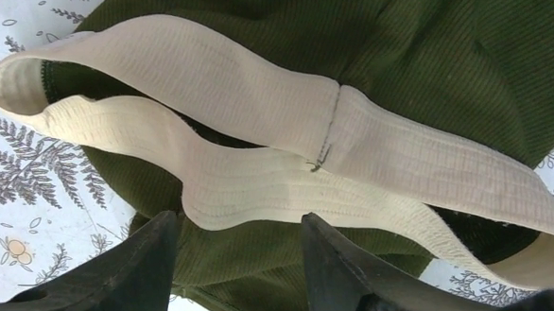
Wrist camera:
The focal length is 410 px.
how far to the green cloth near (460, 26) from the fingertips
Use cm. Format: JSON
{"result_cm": 11.1}

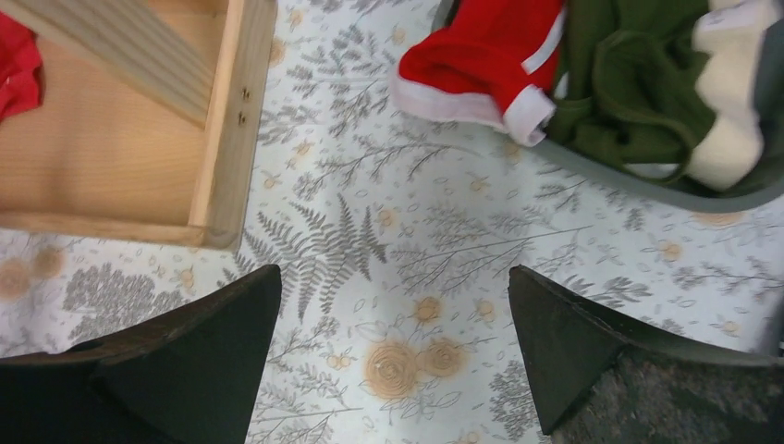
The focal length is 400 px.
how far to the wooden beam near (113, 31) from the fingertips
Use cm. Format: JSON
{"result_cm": 20.8}

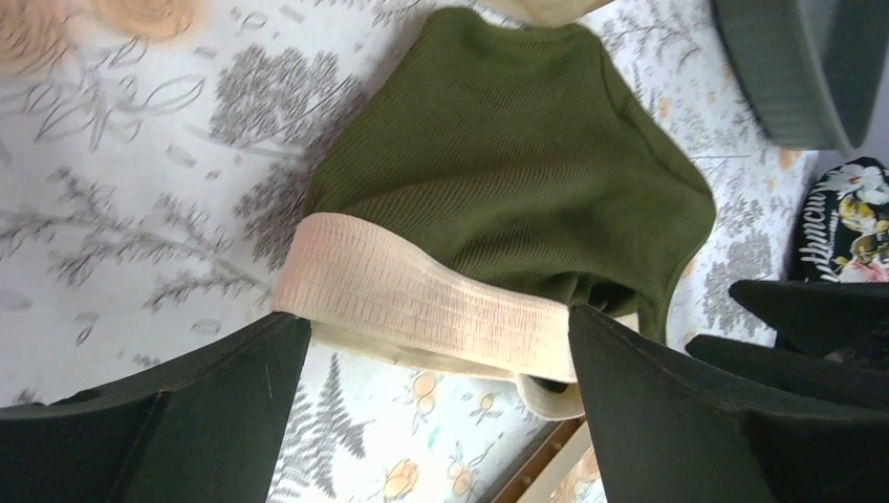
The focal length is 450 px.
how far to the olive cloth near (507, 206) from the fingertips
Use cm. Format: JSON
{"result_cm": 8.2}

